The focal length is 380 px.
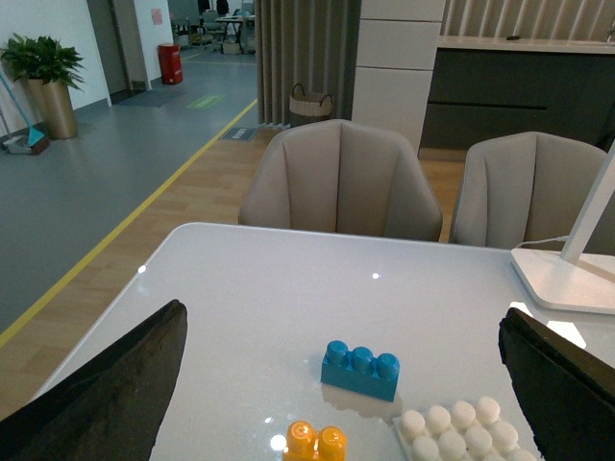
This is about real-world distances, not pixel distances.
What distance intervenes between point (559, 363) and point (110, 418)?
8.8 centimetres

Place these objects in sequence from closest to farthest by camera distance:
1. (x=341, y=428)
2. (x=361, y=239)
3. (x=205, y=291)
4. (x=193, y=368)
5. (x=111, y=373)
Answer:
(x=111, y=373) < (x=341, y=428) < (x=193, y=368) < (x=205, y=291) < (x=361, y=239)

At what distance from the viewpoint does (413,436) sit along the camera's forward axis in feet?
1.374

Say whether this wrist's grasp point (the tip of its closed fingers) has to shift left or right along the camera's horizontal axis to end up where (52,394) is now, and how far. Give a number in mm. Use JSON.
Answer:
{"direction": "left", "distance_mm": 53}

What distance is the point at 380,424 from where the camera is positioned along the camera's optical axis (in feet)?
1.476

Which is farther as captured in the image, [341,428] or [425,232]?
[425,232]

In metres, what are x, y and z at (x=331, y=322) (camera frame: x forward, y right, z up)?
(0.601, 0.039, -0.136)

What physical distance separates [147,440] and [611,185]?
774mm

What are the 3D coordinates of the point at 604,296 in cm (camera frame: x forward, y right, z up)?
(64.9, 51.0, -10.4)

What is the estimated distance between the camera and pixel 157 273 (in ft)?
2.309

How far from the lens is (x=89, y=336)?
55.9 cm

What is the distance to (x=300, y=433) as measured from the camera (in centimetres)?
37.8

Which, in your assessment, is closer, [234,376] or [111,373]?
[111,373]

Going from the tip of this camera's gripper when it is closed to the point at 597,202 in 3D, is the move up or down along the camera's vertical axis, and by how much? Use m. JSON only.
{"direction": "up", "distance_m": 0.078}

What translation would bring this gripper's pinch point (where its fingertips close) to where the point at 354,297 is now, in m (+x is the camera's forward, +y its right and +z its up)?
(0.560, 0.073, -0.085)

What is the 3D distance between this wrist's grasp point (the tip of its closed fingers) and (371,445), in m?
0.397

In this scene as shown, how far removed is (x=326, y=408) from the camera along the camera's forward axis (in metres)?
0.469

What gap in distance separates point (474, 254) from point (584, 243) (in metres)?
0.191

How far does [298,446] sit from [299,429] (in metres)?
0.015

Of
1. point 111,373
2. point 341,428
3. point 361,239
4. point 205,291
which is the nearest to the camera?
point 111,373

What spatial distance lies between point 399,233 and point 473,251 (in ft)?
0.543

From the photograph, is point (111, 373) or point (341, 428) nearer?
point (111, 373)

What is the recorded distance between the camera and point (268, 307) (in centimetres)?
63.0

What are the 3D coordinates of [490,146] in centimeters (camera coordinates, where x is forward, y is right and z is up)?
(83.8, 40.4, 19.6)

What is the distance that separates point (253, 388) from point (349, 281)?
0.283m

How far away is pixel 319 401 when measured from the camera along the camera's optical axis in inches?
18.78

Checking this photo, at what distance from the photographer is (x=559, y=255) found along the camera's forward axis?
0.750 metres
